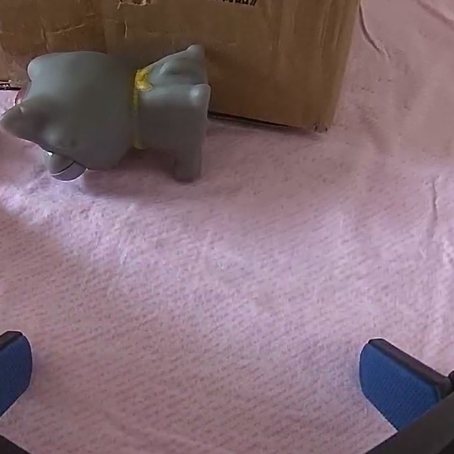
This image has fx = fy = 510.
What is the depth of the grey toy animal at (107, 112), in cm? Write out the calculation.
Actual span ≈ 7.0 cm
Edges: (6, 112), (206, 113)
Span in pixels = sqrt((206 - 6)^2 + (113 - 112)^2) = 200 px
Depth = focal length * actual span / span in pixels = 510 * 7.0 / 200 = 17.9 cm
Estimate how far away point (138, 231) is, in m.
0.182
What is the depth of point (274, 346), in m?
0.156
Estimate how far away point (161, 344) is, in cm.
15.5
